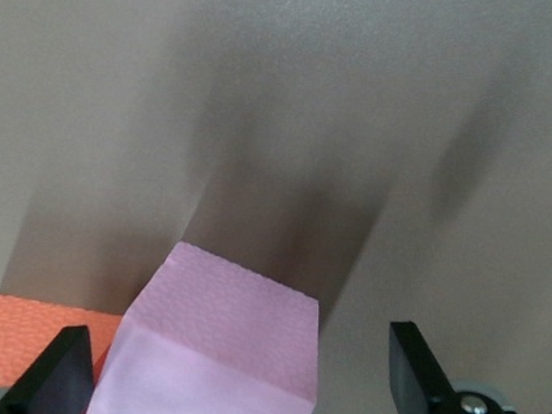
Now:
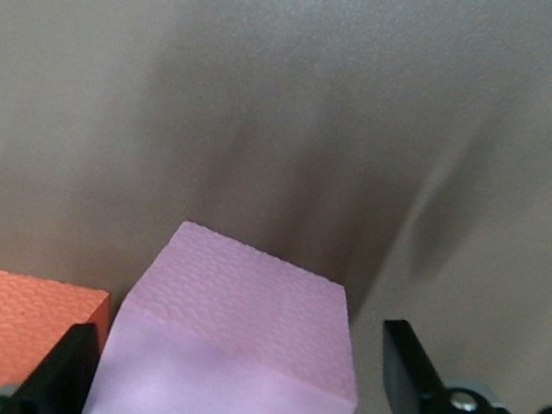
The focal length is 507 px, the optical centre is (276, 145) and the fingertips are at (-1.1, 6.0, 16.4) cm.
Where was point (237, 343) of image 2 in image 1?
[217, 352]
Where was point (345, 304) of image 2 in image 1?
[317, 317]
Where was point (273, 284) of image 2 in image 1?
[253, 299]
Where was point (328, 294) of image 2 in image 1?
[302, 308]
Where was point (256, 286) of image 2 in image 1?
[238, 301]
